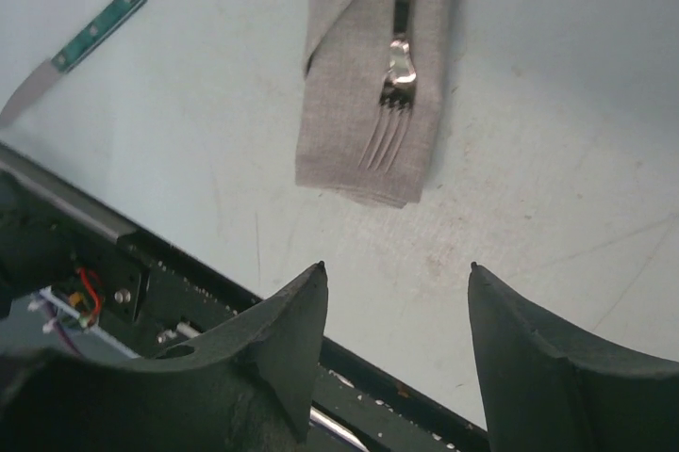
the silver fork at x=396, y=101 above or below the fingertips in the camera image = above
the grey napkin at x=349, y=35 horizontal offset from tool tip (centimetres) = 3 to the left
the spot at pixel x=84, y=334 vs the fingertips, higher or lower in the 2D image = lower
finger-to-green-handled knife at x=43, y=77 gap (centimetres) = 40
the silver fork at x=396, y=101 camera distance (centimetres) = 25
